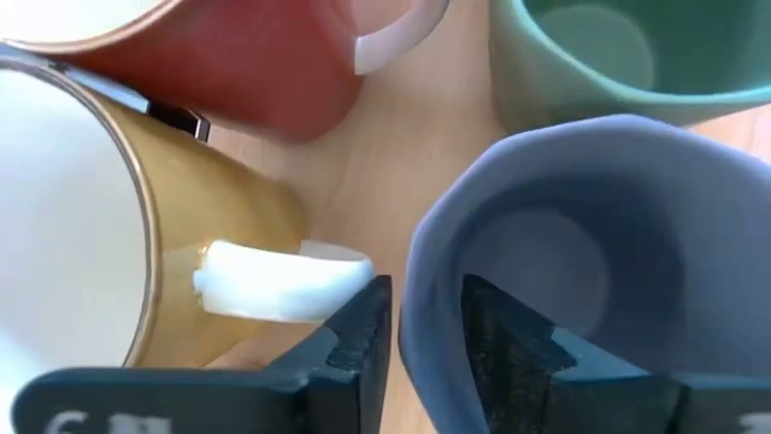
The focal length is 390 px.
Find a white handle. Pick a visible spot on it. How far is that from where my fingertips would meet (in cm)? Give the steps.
Where the fingertips would meet: pixel (425, 289), depth ≈ 11.0 cm
White handle: pixel (255, 283), depth ≈ 8.4 cm
Forward = object depth − fingertip depth = 8.4 − 11.0 = -2.6 cm
Right of the fingertips ≈ -3.9 cm
Down from the fingertips ≈ -0.6 cm
Straight-line distance = √(forward² + right² + down²) = √((-2.6)² + (-3.9)² + (-0.6)²) = 4.7 cm
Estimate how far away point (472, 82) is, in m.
0.183
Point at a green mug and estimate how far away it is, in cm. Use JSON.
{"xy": [665, 60], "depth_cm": 16.6}
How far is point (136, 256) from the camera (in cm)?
7.6
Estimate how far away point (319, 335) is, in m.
0.069
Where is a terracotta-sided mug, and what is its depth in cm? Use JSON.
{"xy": [258, 62], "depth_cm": 10.4}
